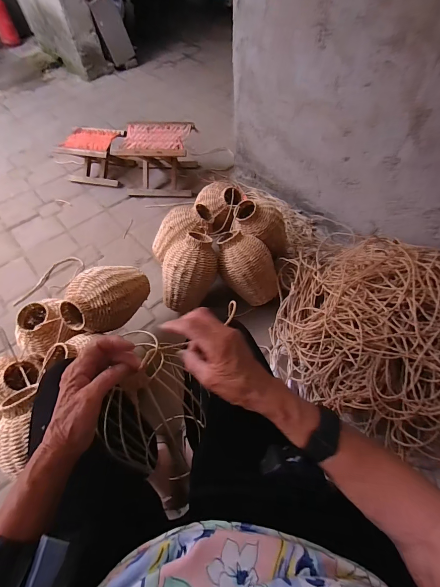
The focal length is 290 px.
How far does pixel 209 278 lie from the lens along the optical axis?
93.9 cm

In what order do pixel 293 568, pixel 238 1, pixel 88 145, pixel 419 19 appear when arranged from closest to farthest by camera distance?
1. pixel 293 568
2. pixel 419 19
3. pixel 238 1
4. pixel 88 145

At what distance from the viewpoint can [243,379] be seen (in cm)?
32.0

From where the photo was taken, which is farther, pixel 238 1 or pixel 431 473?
pixel 238 1

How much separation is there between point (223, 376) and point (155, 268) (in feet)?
3.07

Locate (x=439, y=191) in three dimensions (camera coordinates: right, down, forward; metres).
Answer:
(0.648, -0.303, 0.867)

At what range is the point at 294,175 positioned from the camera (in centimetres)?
123.8

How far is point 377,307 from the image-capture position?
30.82 inches

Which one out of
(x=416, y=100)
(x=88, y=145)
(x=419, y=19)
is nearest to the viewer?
(x=419, y=19)

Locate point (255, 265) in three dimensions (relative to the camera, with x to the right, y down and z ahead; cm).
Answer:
(11.4, -9.0, 92.5)

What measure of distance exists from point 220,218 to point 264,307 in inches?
14.28

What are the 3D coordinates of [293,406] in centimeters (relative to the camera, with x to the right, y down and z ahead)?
(8.0, 12.3, 32.2)

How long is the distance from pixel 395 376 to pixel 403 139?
0.68 metres

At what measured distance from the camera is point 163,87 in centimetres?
227.8

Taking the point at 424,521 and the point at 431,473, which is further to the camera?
the point at 431,473

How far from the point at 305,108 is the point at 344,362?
86.7cm

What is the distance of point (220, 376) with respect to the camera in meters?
0.32

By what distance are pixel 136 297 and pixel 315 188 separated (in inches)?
33.30

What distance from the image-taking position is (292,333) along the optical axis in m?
0.91

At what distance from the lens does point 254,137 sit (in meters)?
1.32

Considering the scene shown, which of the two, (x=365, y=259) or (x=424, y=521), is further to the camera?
(x=365, y=259)

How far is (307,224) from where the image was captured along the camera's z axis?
4.302 ft

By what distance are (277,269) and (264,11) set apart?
2.722 ft
